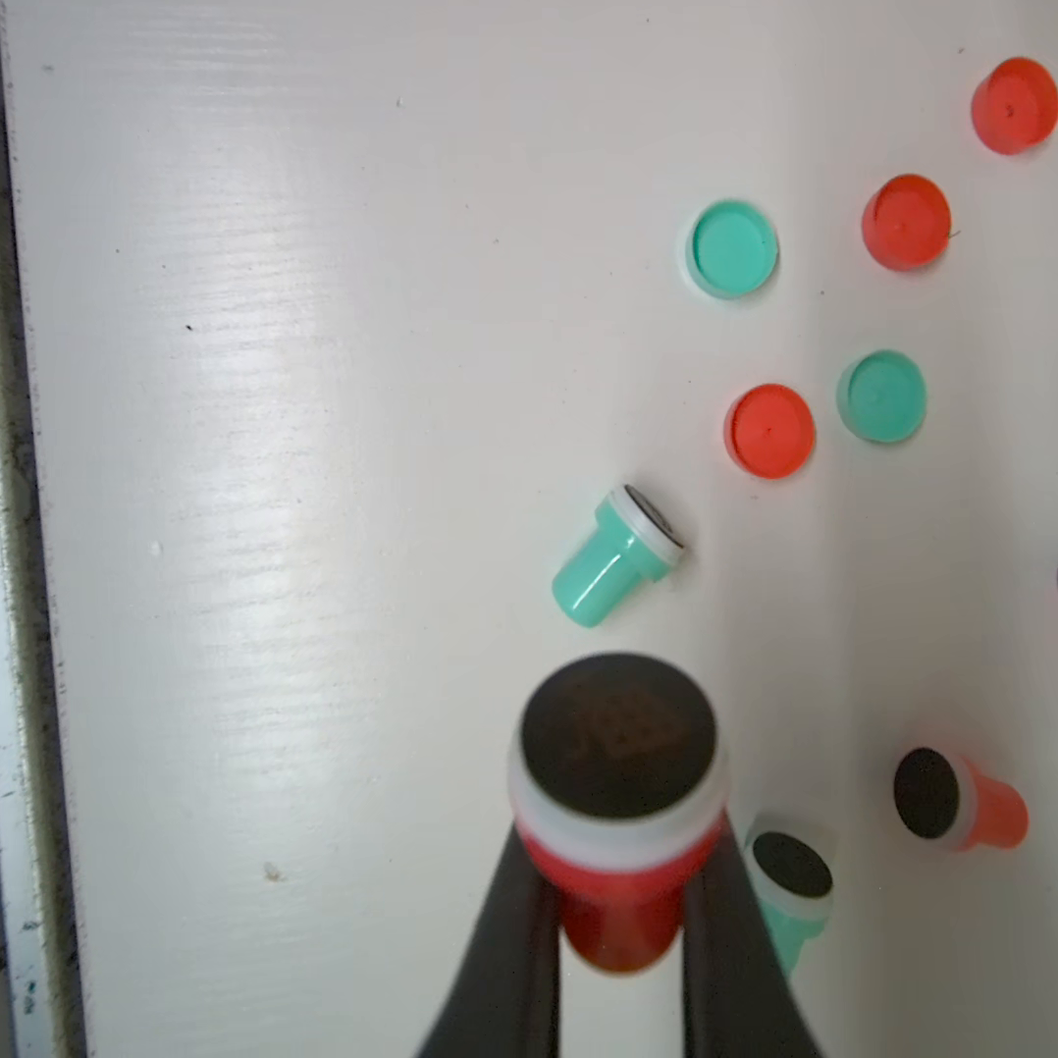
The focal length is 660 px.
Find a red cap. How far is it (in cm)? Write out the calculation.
Position in the image: (768, 433)
Edges: (739, 399), (803, 463)
Apparent size = √((803 - 739)² + (463 - 399)²) = 91 px
True size ≈ 2.7 cm
Depth = focal length · true size / apparent size = 660 · 2.7 / 91 = 19.6 cm
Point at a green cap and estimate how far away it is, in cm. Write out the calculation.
Position in the image: (881, 396)
Edges: (852, 432), (918, 366)
Apparent size = √((918 - 852)² + (432 - 366)²) = 93 px
True size ≈ 2.9 cm
Depth = focal length · true size / apparent size = 660 · 2.9 / 93 = 20.6 cm
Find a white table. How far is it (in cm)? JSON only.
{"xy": [273, 393], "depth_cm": 18.2}
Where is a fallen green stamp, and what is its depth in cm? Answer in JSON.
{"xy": [615, 559], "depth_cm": 17.6}
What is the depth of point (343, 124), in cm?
18.5
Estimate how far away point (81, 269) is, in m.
0.176
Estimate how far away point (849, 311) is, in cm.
20.7
